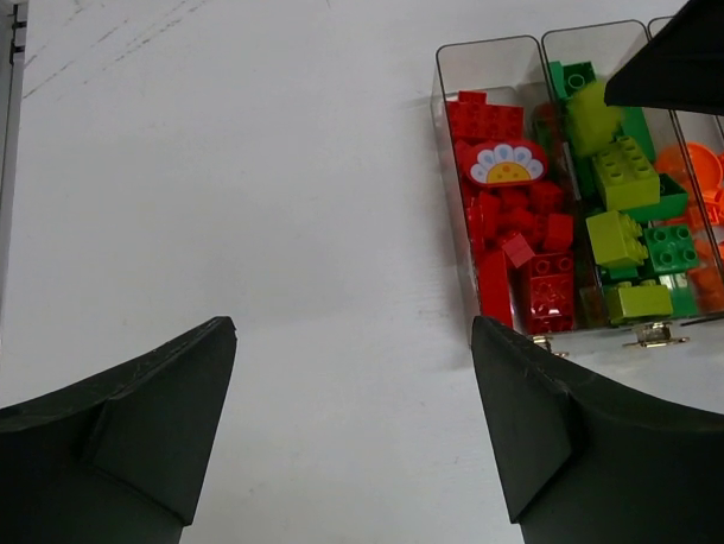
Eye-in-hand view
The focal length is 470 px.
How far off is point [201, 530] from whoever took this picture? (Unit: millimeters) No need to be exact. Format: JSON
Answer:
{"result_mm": 331}
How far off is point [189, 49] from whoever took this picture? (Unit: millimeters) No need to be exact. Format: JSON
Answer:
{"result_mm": 436}
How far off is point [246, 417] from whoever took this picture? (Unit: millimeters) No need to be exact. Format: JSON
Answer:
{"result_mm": 349}
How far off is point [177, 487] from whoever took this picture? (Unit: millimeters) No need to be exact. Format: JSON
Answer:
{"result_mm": 107}
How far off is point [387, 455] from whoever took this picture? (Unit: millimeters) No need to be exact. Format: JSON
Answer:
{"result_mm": 336}
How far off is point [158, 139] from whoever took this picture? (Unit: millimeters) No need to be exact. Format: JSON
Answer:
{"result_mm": 414}
